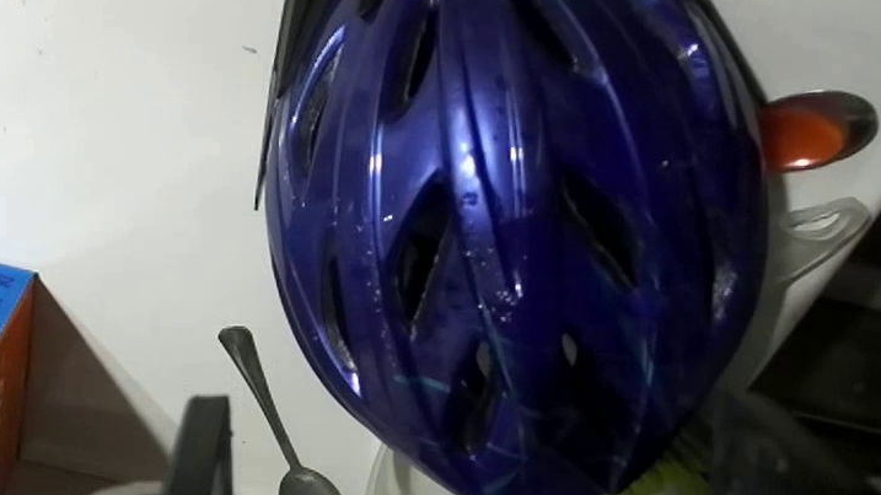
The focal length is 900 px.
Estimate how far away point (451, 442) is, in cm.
35.8
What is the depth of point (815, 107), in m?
0.418
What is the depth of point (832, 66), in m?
0.412
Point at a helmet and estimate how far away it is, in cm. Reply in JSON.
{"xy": [511, 184], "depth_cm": 30.2}
